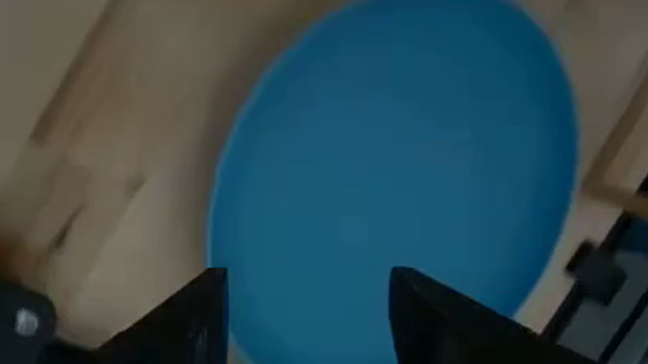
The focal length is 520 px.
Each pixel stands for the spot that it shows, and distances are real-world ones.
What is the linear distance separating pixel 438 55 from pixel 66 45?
0.158 m

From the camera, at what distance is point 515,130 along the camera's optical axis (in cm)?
28.3

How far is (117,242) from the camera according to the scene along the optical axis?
0.205m

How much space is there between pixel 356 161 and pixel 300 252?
0.164ft

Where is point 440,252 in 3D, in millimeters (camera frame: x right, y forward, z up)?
(61, 285, -38)

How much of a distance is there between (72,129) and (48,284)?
0.212ft

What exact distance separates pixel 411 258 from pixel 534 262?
3.16 inches

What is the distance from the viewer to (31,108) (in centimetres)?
17.5

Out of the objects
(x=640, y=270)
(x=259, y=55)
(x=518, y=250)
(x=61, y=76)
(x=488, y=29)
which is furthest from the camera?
(x=640, y=270)

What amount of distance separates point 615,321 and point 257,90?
0.983 feet

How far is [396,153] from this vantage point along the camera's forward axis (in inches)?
9.99

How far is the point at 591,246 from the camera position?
34.3 centimetres

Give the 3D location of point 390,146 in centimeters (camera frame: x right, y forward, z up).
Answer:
(3.0, 25.0, 1.6)

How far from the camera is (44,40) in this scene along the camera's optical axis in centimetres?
17.0

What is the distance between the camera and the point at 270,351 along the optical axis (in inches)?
9.66

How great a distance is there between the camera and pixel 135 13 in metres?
0.183

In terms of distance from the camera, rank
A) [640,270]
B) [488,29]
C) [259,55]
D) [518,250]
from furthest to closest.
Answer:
[640,270] → [518,250] → [488,29] → [259,55]

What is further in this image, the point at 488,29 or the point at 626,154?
the point at 626,154

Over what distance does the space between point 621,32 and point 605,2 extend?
24mm

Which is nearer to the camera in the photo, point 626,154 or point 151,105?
point 151,105

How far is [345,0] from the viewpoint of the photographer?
0.222 m

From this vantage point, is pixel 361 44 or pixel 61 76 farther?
pixel 361 44

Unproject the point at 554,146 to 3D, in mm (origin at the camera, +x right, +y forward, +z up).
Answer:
(123, 295, 19)
